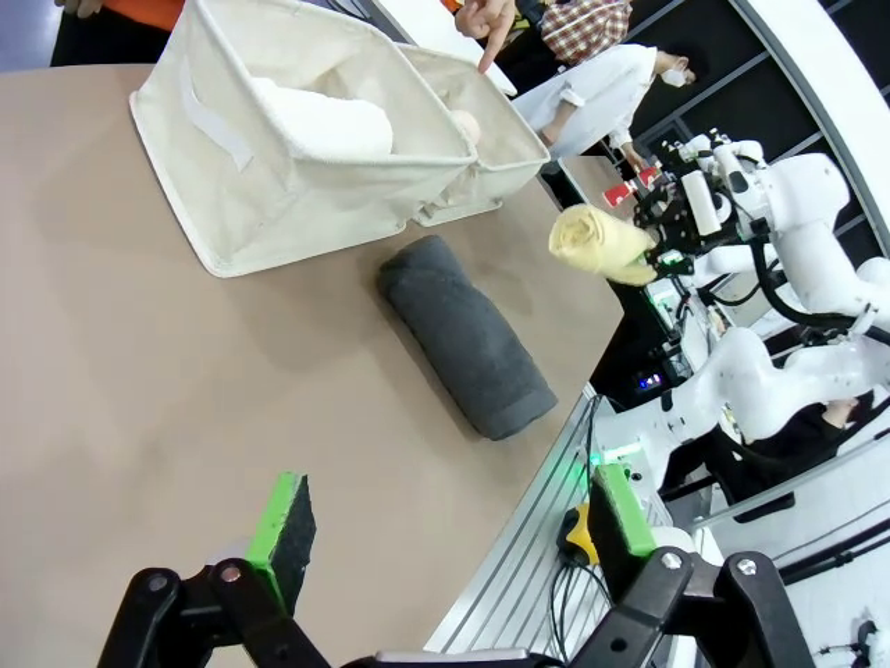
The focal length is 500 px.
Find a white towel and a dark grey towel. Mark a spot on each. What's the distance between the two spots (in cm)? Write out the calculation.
White towel: at (328, 128), depth ~ 44.1 cm
Dark grey towel: at (474, 351), depth ~ 46.7 cm
Offset across the image ~ 25.2 cm
Depth offset = 46.7 - 44.1 = 2.6 cm
Distance = sqrt(offset across the image**2 + depth offset**2) = sqrt(25.2**2 + 2.6**2) = 25.3 cm
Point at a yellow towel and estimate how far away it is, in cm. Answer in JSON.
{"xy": [594, 242], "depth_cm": 59.7}
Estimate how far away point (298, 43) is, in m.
0.46
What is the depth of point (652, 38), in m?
3.51
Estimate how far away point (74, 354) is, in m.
0.26
